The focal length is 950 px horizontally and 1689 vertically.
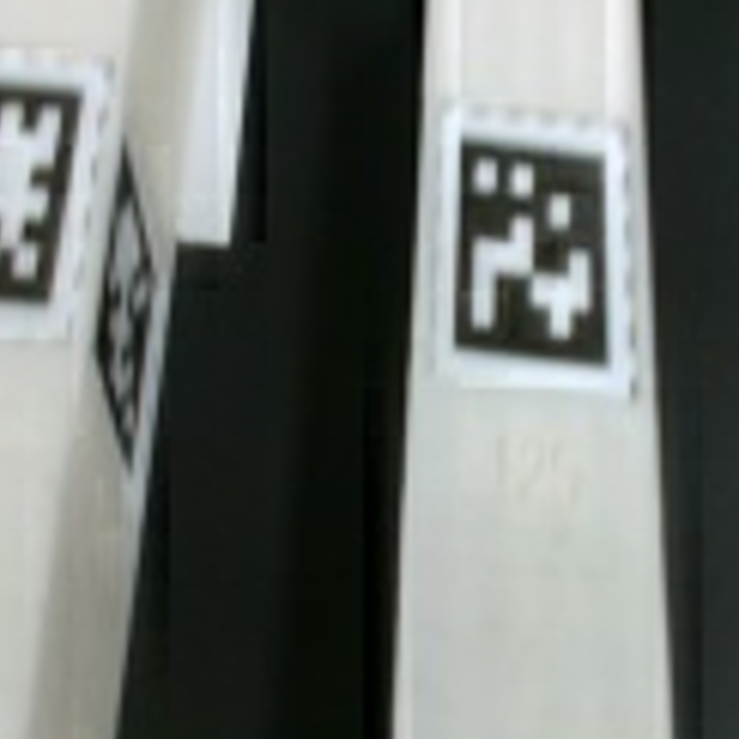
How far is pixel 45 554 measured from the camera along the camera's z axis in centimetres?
11.0

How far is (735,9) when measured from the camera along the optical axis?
6.95 inches

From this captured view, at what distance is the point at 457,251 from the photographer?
0.12 m

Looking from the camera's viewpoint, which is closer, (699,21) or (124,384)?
(124,384)

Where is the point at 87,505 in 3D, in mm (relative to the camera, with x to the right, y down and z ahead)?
(-34, 9, 121)

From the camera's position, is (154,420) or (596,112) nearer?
(596,112)

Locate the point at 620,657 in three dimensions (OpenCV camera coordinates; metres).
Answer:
(0.027, 0.018, 0.101)

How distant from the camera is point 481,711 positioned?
3.93 inches

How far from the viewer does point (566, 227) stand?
12.0cm

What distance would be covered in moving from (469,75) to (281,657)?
2.08 inches

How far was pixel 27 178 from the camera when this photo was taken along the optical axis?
0.13m

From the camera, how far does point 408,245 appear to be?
16.0 centimetres

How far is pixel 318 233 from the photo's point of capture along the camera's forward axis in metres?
0.16

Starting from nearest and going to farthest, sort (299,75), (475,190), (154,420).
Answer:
(475,190)
(154,420)
(299,75)

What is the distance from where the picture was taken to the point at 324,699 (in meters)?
0.14

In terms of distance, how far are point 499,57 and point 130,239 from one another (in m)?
0.05

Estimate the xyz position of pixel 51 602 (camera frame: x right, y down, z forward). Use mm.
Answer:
(-35, 15, 110)

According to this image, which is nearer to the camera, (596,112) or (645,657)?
(645,657)

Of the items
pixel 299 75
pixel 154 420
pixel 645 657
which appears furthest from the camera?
pixel 299 75

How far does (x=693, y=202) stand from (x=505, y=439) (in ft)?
0.23

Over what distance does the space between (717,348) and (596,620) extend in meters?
0.06

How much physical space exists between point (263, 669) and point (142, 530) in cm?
2.2

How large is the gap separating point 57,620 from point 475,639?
0.05m
